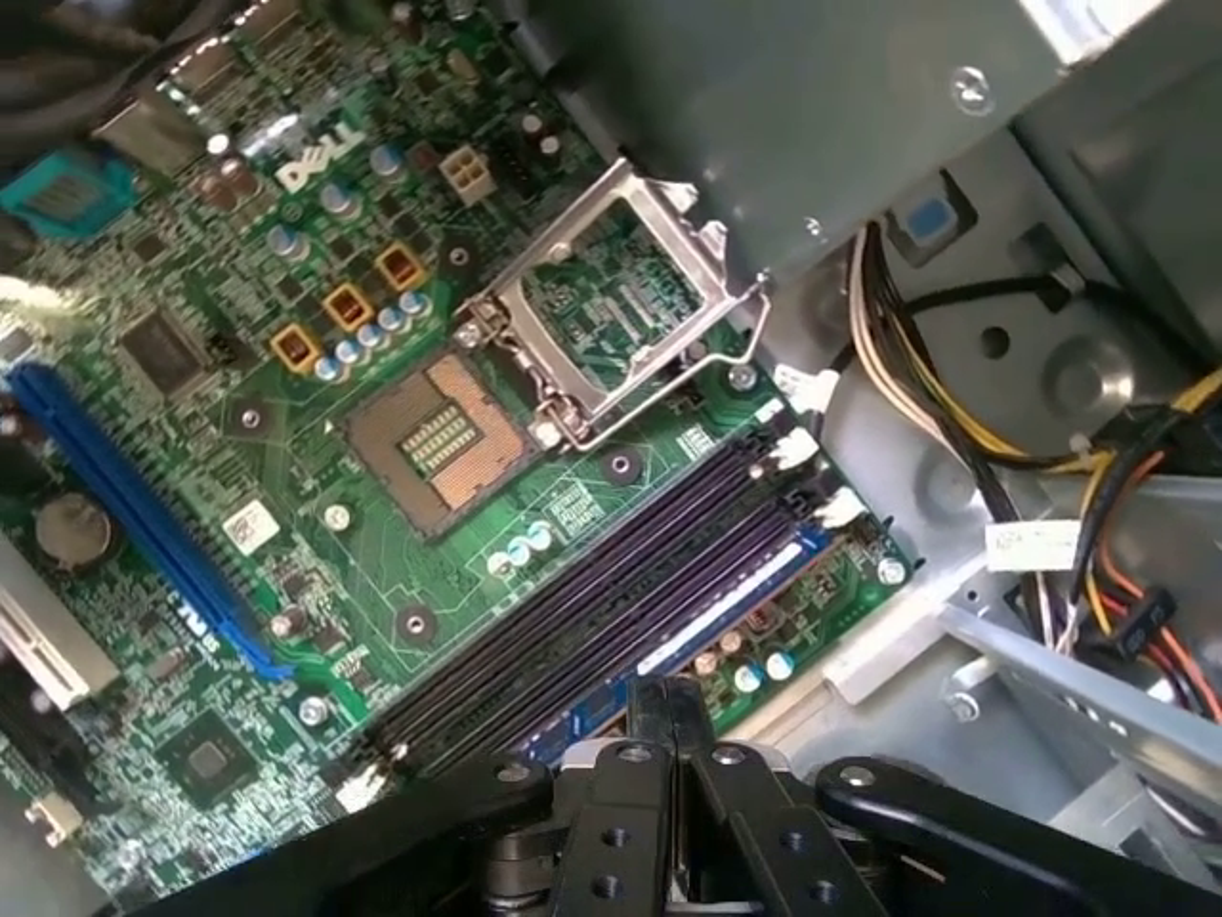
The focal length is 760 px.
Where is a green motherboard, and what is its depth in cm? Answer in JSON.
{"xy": [201, 325], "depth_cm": 21.1}
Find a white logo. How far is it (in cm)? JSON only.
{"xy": [337, 144], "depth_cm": 21.1}
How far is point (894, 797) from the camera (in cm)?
10.0
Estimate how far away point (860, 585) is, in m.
0.222
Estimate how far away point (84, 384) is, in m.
0.211
